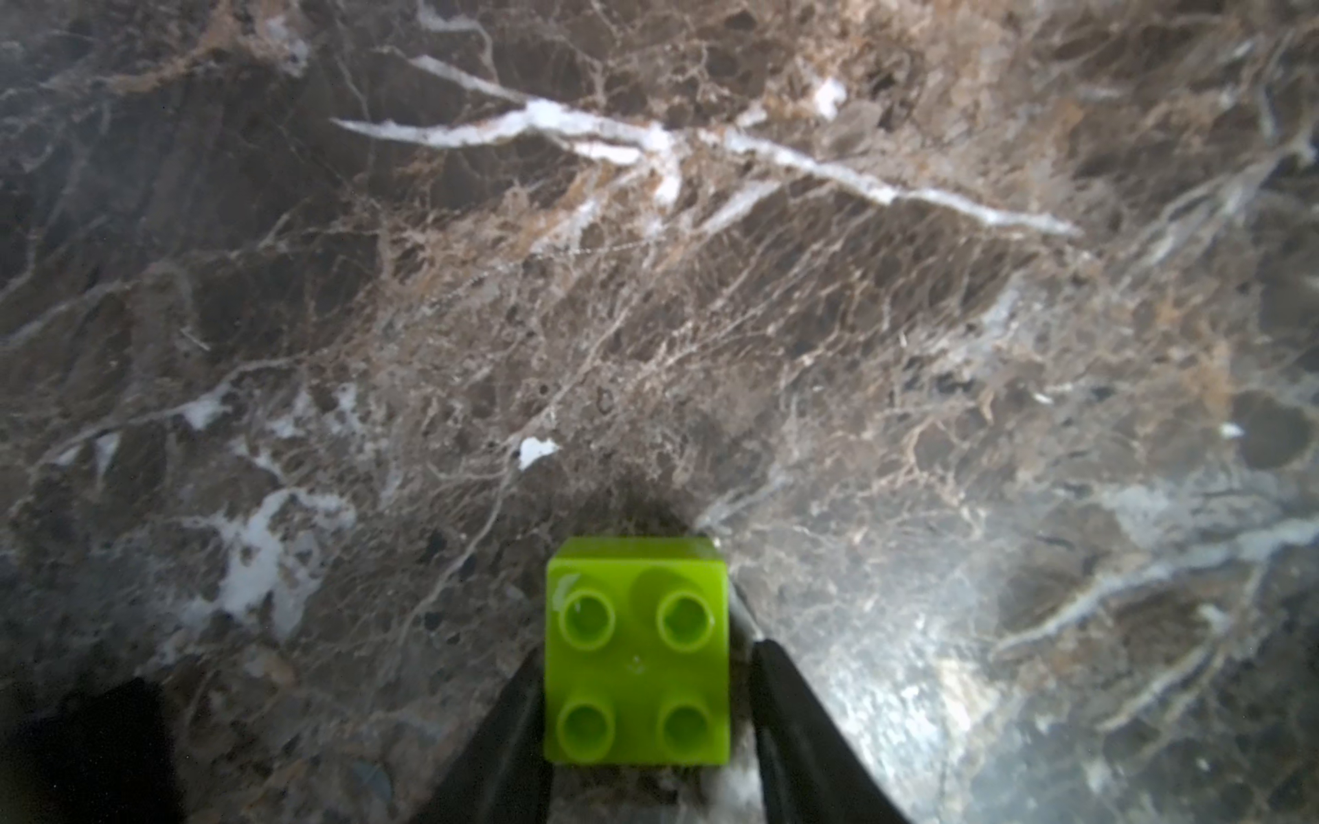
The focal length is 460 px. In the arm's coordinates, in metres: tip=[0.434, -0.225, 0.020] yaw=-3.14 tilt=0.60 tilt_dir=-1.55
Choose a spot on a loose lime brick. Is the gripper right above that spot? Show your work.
Loose lime brick: pixel (636, 684)
Going straight down, the gripper lands at: (648, 661)
Gap right in the image ≈ -0.001 m
Gap up in the image ≈ 0.004 m
Image right, in the arm's axes = (cos(yaw), sin(yaw)) = (cos(-3.14), sin(-3.14)) = (-1.000, -0.002)
Image up, in the arm's axes = (-sin(yaw), cos(yaw)) = (0.002, -1.000)
Move = gap right * image right + gap up * image up = -0.001 * (-1.000, -0.002) + 0.004 * (0.002, -1.000) = (0.001, -0.004) m
New position = tip + move = (0.434, -0.225) + (0.001, -0.004) = (0.435, -0.229) m
Distance to move = sqrt(0.001^2 + (-0.004)^2) = 0.004 m
Lined up (within 0.02 m)? 0.004 < 0.02, so yes
